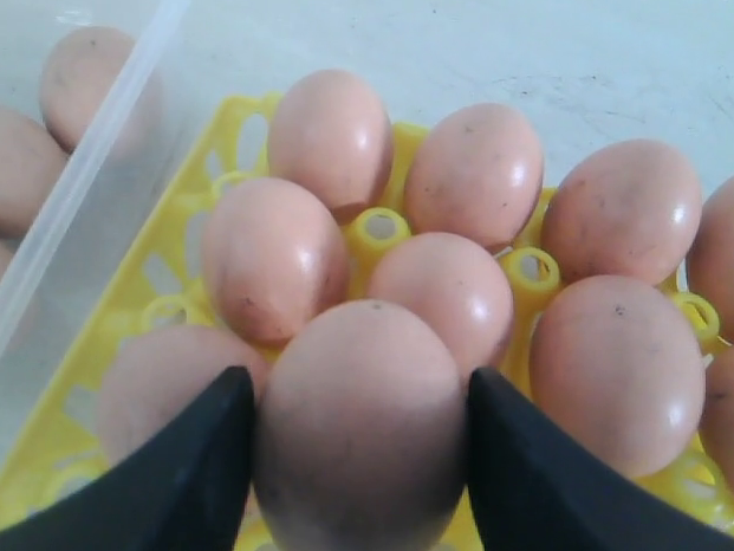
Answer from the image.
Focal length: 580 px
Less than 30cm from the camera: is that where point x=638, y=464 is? Yep.
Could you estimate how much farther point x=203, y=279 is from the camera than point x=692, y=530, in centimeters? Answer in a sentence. The gap is 9.0cm.
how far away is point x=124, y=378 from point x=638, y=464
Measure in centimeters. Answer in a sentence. That's roughly 11.3cm.
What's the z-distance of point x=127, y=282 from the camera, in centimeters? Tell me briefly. Maybe 17.0cm.
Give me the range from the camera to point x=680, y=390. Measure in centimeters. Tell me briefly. Looks like 12.8cm.
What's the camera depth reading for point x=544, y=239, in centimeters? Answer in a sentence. The depth is 18.0cm.
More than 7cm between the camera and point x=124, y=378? Yep.
